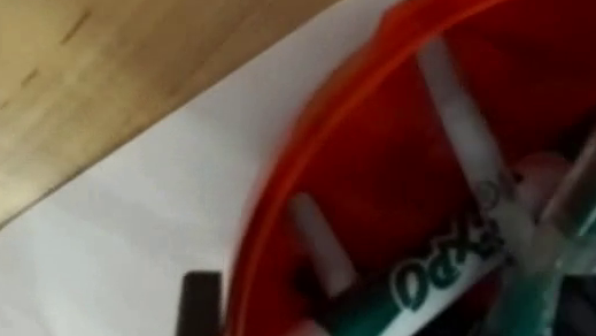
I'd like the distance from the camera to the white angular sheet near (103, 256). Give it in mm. 227
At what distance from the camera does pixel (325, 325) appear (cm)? 18.2
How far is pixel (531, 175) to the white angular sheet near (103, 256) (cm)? 11.3
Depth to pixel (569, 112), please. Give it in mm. 215
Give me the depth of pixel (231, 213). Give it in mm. 226
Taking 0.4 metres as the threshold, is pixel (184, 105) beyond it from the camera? No
